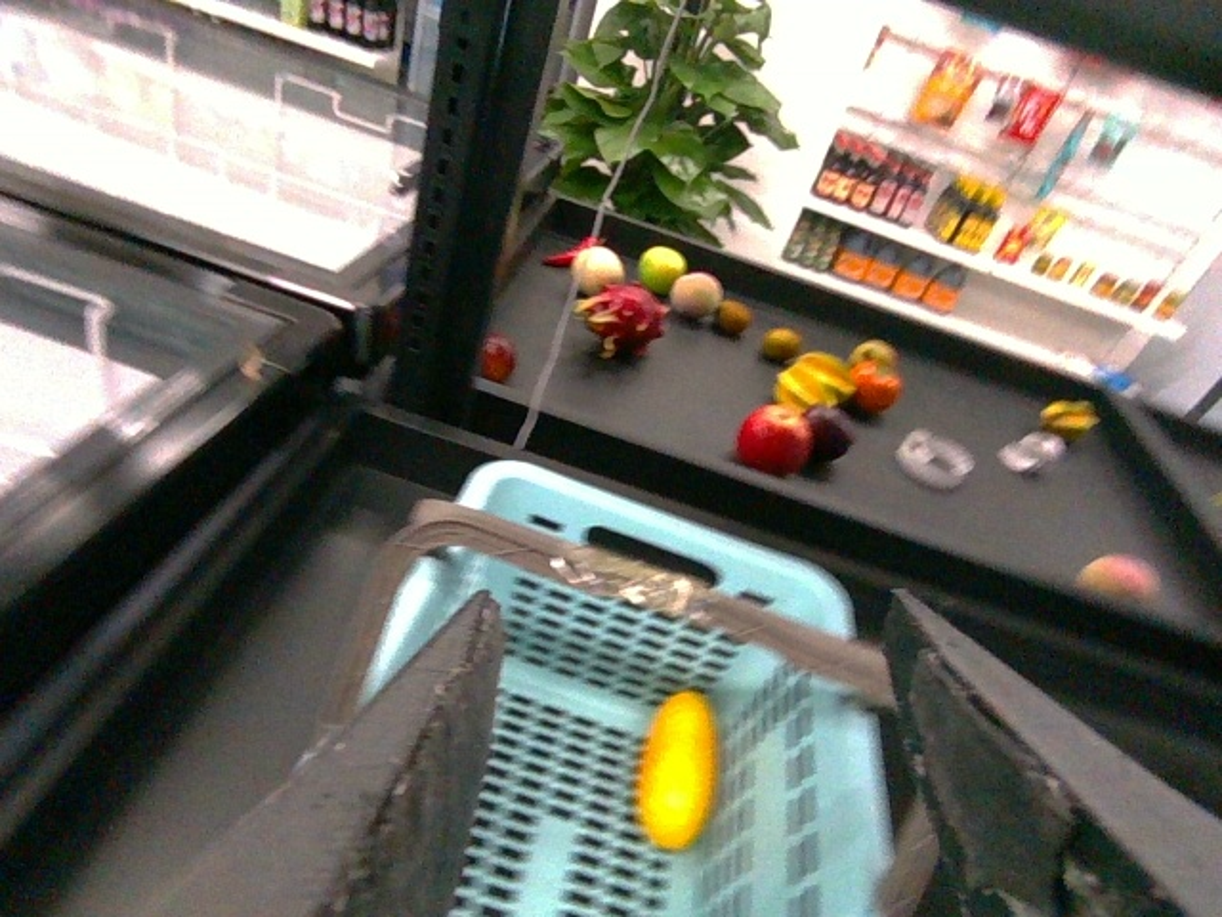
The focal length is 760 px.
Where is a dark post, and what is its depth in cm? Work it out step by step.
Pixel: (461, 191)
Edges: (418, 193), (510, 213)
Apparent size = √((510 − 418)² + (213 − 193)²) = 94 px
Real size ≈ 8.3 cm
Distance from the camera = focal length × real size ÷ apparent size = 760 × 8.3 ÷ 94 = 67.1 cm
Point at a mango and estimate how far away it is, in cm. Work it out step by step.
Pixel: (678, 770)
Edges: (677, 692), (677, 851)
Apparent size = 851 − 692 = 159 px
Real size ≈ 11.9 cm
Distance from the camera = focal length × real size ÷ apparent size = 760 × 11.9 ÷ 159 = 56.9 cm
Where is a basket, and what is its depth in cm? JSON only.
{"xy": [556, 747], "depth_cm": 61.5}
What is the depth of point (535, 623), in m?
0.637
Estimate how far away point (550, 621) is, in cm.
63.3
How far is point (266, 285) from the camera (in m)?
0.755
